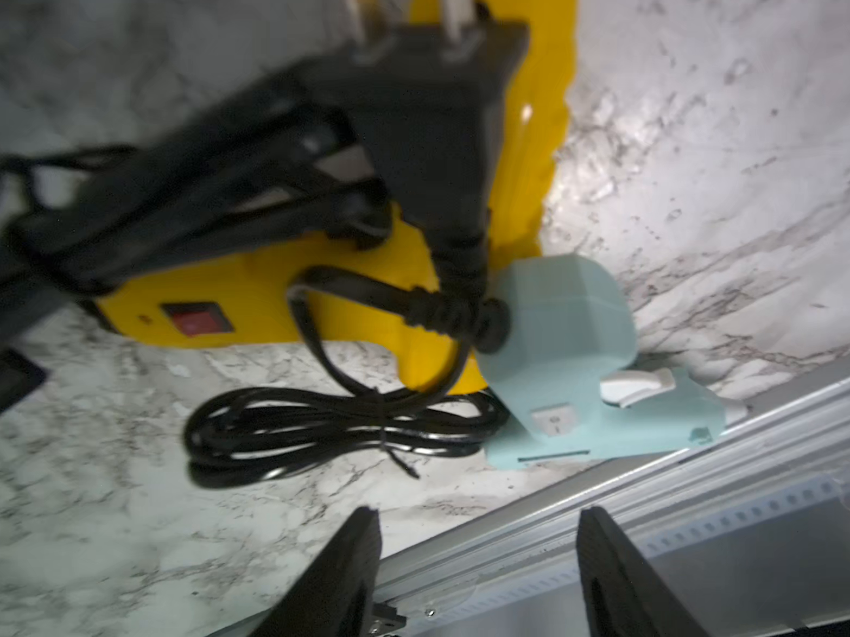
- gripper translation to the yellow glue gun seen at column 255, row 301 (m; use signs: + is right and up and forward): (-0.05, 0.05, 0.02)
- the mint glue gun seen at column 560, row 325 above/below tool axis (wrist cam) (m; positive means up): 0.06
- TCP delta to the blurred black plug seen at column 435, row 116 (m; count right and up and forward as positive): (0.00, 0.09, -0.01)
